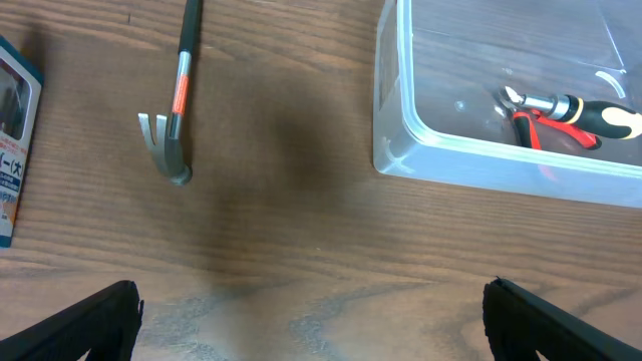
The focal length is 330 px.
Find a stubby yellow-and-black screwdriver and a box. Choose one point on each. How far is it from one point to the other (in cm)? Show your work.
Stubby yellow-and-black screwdriver: at (603, 118), depth ≈ 28.8 cm
Box: at (462, 48), depth ≈ 33.4 cm
Difference across the image ≈ 13.3 cm
Depth difference = 33.4 - 28.8 = 4.6 cm
Total distance = √(difference across the image² + depth difference²) = √(13.3² + 4.6²) = 14.1 cm
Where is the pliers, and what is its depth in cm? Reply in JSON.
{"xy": [525, 115], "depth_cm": 29.5}
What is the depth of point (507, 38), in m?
0.35
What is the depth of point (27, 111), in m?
0.23
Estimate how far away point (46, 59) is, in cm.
25.7
